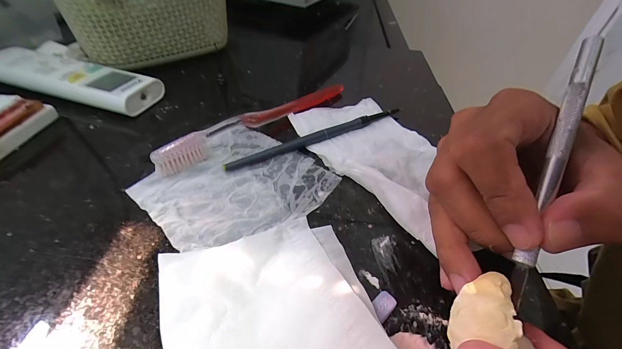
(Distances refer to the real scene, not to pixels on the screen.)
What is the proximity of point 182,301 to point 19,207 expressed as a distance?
0.439 feet

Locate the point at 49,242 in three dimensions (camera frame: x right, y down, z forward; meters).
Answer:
(-0.145, 0.038, 0.154)

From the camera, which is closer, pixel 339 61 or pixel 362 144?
pixel 362 144

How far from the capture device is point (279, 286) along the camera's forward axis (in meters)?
0.14

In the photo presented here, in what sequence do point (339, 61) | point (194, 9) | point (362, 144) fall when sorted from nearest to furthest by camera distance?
point (362, 144), point (194, 9), point (339, 61)

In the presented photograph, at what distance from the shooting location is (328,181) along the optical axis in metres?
0.20

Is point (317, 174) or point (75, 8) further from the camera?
point (75, 8)

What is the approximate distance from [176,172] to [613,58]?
4.882 feet

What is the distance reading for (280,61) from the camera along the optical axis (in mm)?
666

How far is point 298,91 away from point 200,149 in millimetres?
676

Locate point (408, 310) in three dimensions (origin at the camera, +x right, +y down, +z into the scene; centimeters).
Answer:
(4.8, 6.7, 13.7)

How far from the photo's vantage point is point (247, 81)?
0.73m

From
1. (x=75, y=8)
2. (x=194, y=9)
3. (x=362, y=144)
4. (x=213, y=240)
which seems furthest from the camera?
(x=194, y=9)

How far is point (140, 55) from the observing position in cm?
29.4

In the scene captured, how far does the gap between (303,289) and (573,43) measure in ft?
4.42

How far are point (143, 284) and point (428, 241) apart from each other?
5.99 inches

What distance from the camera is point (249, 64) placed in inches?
26.19

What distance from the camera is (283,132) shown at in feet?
0.79

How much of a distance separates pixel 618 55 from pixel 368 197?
4.589 feet

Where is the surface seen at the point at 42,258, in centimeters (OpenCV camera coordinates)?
(-14.3, 4.5, 14.8)

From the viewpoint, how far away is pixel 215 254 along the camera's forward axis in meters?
0.14

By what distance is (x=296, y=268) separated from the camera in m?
0.15

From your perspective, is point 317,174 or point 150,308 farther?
point 317,174
